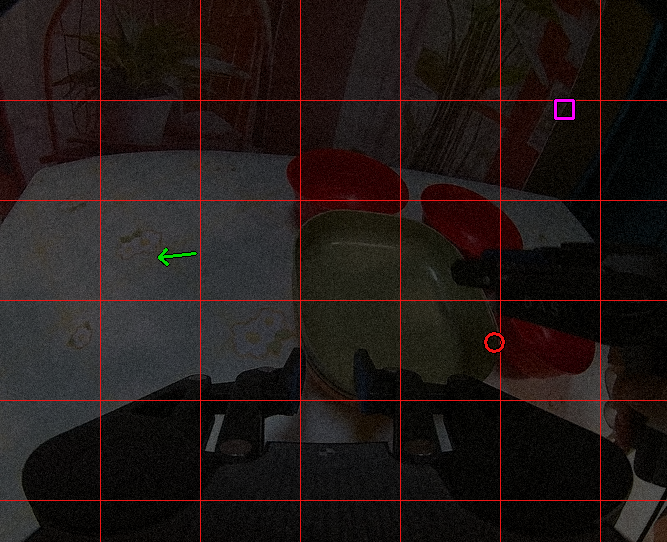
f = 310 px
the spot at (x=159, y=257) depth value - 24.3 centimeters.
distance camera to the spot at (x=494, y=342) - 17.1 centimeters.
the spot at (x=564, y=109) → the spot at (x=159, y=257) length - 66.9 centimeters.
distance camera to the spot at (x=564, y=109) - 37.7 centimeters.
